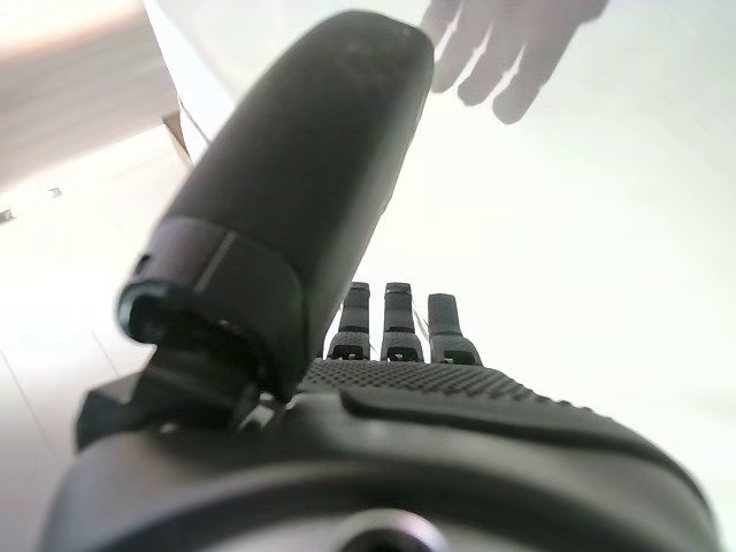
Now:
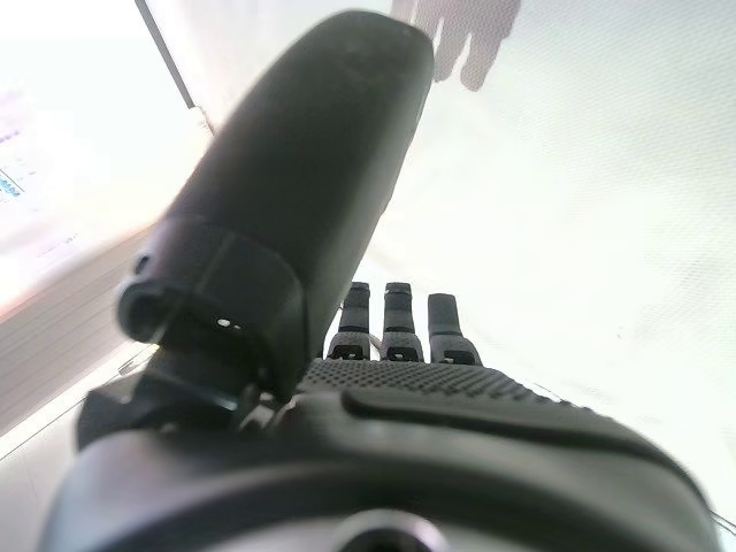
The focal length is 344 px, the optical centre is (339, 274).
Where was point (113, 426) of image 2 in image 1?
on the gripper
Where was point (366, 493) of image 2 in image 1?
on the gripper
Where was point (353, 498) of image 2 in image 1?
on the gripper
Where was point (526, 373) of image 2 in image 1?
[381, 262]
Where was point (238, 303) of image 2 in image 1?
on the gripper
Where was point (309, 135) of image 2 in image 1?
on the gripper
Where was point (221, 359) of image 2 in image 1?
on the gripper
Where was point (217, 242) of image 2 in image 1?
on the gripper
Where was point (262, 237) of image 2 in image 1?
on the gripper
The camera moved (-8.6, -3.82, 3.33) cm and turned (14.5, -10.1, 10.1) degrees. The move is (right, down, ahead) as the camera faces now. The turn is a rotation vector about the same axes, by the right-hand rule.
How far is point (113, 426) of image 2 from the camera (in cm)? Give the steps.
In image 1: it moves with the camera, so can't triangulate
Depth by eye ~ 5.1 cm
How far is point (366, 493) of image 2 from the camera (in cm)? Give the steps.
In image 1: it moves with the camera, so can't triangulate
Depth by eye ~ 4.5 cm
